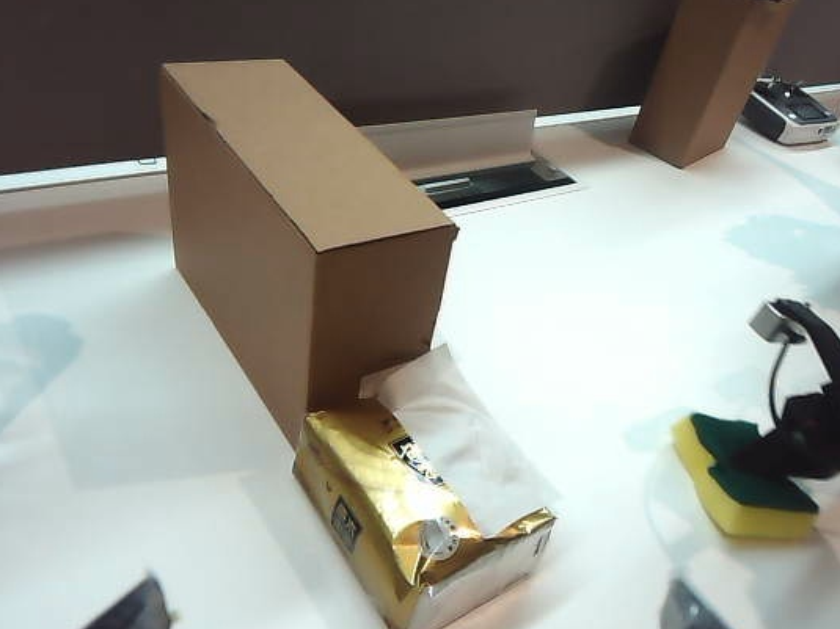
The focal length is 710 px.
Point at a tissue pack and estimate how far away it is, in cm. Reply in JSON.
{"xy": [410, 538], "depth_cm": 37.9}
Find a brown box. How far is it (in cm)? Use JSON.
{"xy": [313, 254], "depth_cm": 36.9}
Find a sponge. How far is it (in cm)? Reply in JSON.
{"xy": [748, 505], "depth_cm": 49.8}
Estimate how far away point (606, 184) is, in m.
0.94
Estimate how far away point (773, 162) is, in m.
1.15
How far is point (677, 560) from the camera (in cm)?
48.2
